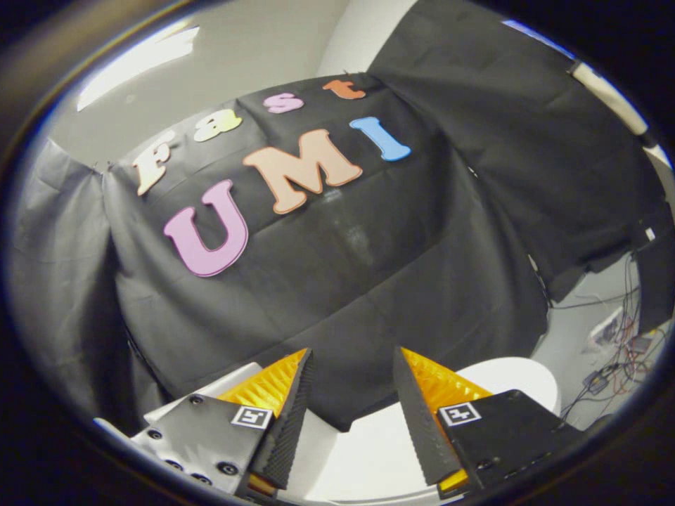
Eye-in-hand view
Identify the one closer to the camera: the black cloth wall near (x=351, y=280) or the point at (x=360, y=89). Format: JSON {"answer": "black cloth wall near (x=351, y=280)"}
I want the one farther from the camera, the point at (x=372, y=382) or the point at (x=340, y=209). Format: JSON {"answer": "point at (x=340, y=209)"}
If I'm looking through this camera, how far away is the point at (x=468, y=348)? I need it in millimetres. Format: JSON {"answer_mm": 618}
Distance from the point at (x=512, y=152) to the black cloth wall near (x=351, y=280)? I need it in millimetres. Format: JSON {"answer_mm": 937}
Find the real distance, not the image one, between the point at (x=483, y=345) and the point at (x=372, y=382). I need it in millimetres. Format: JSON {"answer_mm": 416}
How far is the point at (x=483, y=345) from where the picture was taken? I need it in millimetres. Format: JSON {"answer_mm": 621}
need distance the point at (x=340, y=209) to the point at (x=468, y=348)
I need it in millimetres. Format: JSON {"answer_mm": 685}
